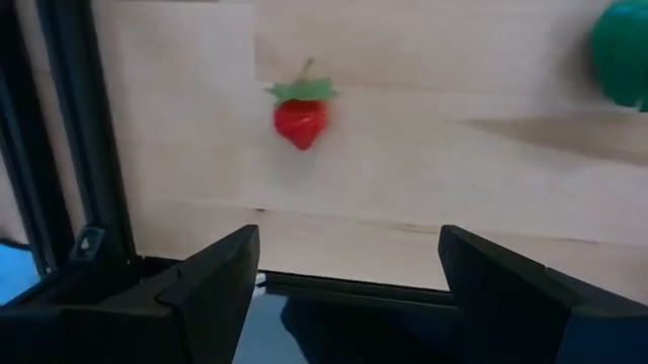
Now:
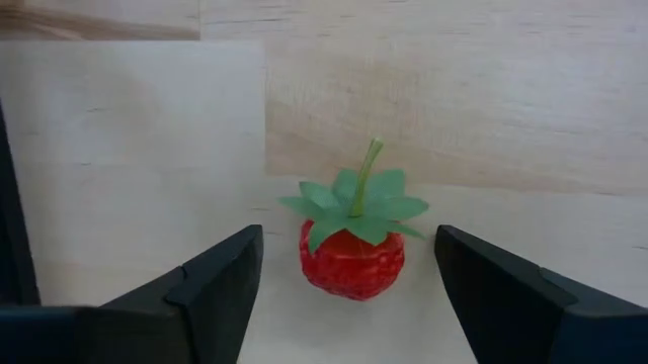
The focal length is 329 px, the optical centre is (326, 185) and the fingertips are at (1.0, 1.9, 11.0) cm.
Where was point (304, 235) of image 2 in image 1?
[273, 107]
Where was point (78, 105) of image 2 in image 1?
[145, 42]
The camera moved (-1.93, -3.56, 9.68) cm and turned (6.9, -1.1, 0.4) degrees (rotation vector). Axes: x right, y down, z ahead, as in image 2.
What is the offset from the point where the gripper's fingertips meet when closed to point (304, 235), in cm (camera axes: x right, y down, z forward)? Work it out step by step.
In image 1: (273, 107)
Lens distortion: small
Without the rotation = (273, 107) rotated by (-6.9, 1.1, -0.4) degrees = (280, 148)
Shift in y = 148 - 235 = -87 px
Pixels from centre = 148 - 185 = -37 px
Depth = (focal length × move down - pixels from centre × move ahead) / shift = (329 × (-3.56) - (-37) × 9.68) / (-87) = (-1171.24 - (-358.16)) / (-87) = -813.08 / (-87) = 9.3 cm
Right of the camera = (x - centre x) × depth / focal length = (304 - 326) × 9.3 / 329 = -0.6 cm
Down from the camera = (y - centre y) × depth / focal length = (235 - 185) × 9.3 / 329 = 1.4 cm
From the fingertips = (right, down, depth) - fingertips = (-0.6, 1.4, 9.3) - (1.0, 1.9, 11.0) = (-1.6, -0.5, -1.7) cm
Is that point where the fingertips would close? maybe
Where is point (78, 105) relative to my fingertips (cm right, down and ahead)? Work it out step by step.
In image 1: (145, 42)
Lens distortion: small
Without the rotation = (145, 42) rotated by (-6.9, 1.1, -0.4) degrees = (160, 89)
Shift in x = 160 - 78 = 82 px
Pixels from centre = 160 - 326 = -166 px
Depth = (focal length × move right - pixels from centre × move ahead) / shift = (329 × (-1.93) - (-166) × 9.68) / 82 = (-634.97 - (-1606.88)) / 82 = 971.91 / 82 = 11.9 cm
Right of the camera = (x - centre x) × depth / focal length = (78 - 326) × 11.9 / 329 = -9.0 cm
Down from the camera = (y - centre y) × depth / focal length = (105 - 185) × 11.9 / 329 = -2.9 cm
From the fingertips = (right, down, depth) - fingertips = (-9.0, -2.9, 11.9) - (1.0, 1.9, 11.0) = (-10.0, -4.8, 0.9) cm
Is that point where the fingertips would close? no
